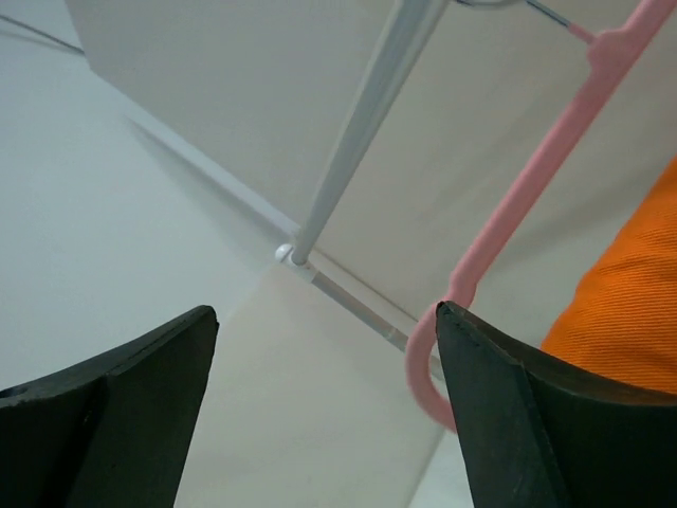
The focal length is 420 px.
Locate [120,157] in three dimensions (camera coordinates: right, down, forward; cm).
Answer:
(-54.0, -24.4, 101.5)

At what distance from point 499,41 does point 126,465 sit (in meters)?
0.44

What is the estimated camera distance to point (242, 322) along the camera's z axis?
92.2 cm

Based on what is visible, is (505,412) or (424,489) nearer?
(505,412)

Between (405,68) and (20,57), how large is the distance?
121.1 cm

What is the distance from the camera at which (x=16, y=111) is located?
38.74 inches

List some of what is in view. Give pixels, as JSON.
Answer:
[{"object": "pink hanger", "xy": [529, 180]}]

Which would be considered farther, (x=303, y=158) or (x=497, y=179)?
(x=303, y=158)

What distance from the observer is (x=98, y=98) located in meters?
1.04

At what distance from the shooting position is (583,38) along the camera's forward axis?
13.58 inches

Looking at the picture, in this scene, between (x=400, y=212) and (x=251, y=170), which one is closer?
(x=400, y=212)

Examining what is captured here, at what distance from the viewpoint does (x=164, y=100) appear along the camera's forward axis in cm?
91.4

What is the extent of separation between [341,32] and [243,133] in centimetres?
37.8

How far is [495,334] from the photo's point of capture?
10.9 centimetres

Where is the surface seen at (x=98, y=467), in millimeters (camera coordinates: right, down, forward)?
(-45, 39, 77)

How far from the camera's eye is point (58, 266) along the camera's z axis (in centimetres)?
90.9

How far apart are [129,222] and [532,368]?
1045mm

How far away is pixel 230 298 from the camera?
3.172 ft
